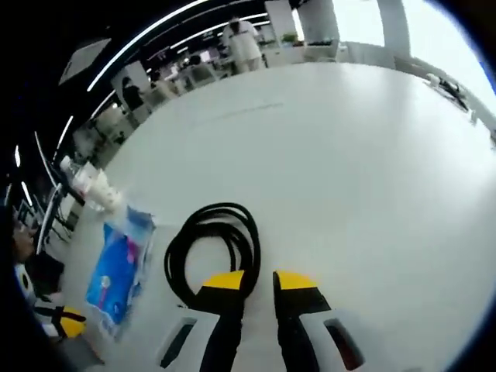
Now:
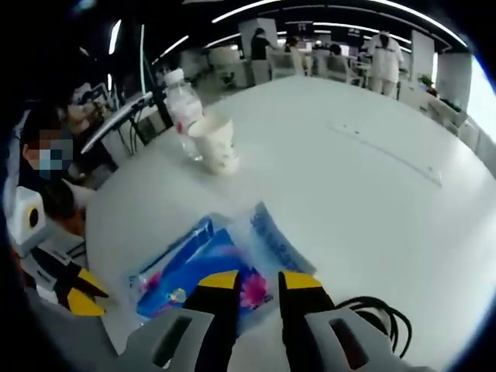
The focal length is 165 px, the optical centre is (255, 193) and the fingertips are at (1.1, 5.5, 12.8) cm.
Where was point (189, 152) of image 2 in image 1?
[97, 208]
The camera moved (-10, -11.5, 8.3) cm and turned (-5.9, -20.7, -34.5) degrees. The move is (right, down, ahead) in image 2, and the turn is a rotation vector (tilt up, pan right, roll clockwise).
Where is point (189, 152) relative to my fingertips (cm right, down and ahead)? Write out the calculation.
Match in image 1: (97, 208)
Lens distortion: too large to triangulate
Depth by eye ≈ 29.8 cm
Right of the camera ≈ -13.0 cm
Down from the camera ≈ -8.2 cm
From the fingertips = (right, down, depth) − fingertips = (-13.0, -8.2, 29.8) − (1.1, 5.5, 12.8) = (-14.1, -13.7, 17.0) cm
Would closing now pinch that exact spot? no
